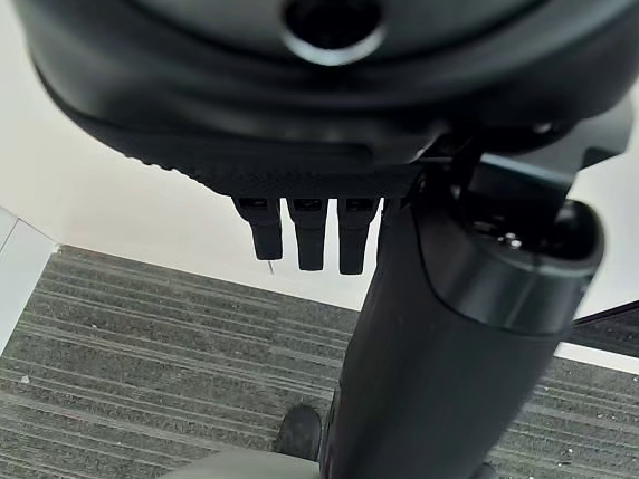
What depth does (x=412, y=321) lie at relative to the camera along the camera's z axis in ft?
0.195

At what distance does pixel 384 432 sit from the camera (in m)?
0.071

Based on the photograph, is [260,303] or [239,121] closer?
[239,121]

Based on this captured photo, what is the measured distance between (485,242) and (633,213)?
299mm

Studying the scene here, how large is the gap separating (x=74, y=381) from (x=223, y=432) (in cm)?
26.4

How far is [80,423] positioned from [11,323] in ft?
0.707

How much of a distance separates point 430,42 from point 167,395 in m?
0.658

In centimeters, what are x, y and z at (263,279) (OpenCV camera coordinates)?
(-10.3, 7.4, 62.6)

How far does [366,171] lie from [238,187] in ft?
0.114

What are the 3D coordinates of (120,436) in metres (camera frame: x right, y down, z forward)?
(-0.320, 0.317, 0.550)

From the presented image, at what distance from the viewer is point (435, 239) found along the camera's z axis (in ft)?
0.180

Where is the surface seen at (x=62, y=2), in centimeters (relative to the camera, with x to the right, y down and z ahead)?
(-3.1, -2.9, 4.4)

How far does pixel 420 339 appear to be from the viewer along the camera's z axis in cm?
5.9

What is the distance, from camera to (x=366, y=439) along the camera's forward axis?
0.076 m

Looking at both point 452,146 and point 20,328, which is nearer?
point 452,146

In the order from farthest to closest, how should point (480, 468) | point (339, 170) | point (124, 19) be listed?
point (480, 468) → point (339, 170) → point (124, 19)

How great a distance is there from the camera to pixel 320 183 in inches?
3.36

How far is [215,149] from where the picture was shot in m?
0.062

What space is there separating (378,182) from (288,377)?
0.572m

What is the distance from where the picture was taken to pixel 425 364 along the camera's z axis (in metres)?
0.060

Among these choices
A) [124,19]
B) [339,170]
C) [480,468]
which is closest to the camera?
[124,19]

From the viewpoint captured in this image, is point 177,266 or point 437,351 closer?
point 437,351

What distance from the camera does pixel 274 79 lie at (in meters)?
0.051
